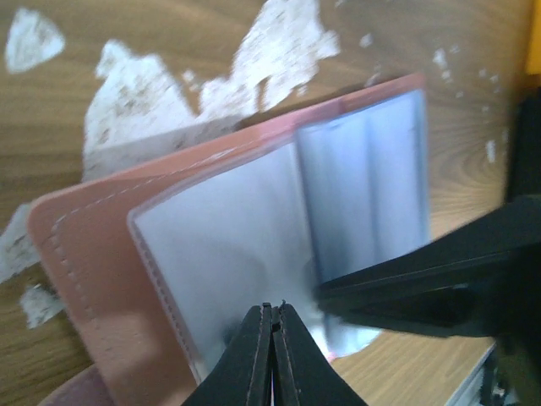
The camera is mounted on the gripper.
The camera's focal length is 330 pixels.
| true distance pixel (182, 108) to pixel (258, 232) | 0.043 meters |
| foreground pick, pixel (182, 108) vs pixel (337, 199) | pixel (182, 108) |
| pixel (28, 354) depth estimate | 0.069 meters |
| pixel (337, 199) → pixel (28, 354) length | 0.094 meters |
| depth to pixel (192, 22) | 0.081 meters |
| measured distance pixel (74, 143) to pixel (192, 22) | 0.041 meters |
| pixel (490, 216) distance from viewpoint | 0.104 meters |
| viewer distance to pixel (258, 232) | 0.104 meters |
